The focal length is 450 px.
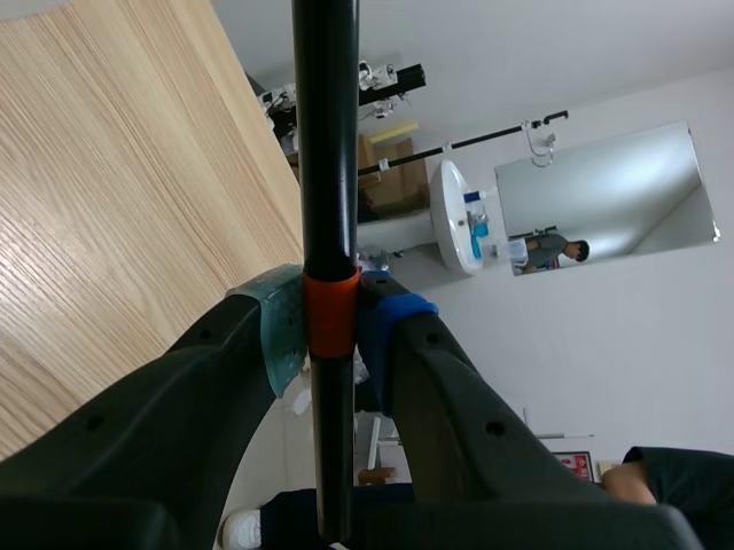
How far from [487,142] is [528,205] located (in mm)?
446

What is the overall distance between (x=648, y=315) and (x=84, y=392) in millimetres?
2539

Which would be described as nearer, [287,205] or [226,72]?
[226,72]

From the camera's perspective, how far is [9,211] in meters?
0.27

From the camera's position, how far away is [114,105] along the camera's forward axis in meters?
0.35

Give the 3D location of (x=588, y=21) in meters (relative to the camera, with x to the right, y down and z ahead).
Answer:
(0.883, -1.035, 1.822)

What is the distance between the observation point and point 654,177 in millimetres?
2290

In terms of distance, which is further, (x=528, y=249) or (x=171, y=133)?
(x=528, y=249)

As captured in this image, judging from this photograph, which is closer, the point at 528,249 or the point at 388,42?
the point at 388,42

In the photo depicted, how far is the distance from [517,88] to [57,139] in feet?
7.63

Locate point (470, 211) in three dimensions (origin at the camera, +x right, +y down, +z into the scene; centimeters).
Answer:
(55.8, -35.3, 260.0)

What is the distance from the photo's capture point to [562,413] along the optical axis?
7.722 ft

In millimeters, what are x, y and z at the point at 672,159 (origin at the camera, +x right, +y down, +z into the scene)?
(1522, -575, 2260)

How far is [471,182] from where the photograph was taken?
8.757 feet

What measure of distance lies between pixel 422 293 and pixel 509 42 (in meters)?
1.40

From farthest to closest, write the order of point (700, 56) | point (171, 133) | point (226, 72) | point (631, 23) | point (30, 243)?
1. point (700, 56)
2. point (631, 23)
3. point (226, 72)
4. point (171, 133)
5. point (30, 243)

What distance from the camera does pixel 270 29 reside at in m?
1.74

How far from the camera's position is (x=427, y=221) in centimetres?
245.1

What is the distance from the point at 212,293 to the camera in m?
0.43

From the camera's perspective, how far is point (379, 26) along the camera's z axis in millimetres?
1768

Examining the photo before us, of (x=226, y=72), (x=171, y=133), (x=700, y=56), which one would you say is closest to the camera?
(x=171, y=133)

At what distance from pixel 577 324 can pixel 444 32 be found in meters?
1.60

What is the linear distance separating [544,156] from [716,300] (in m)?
1.12
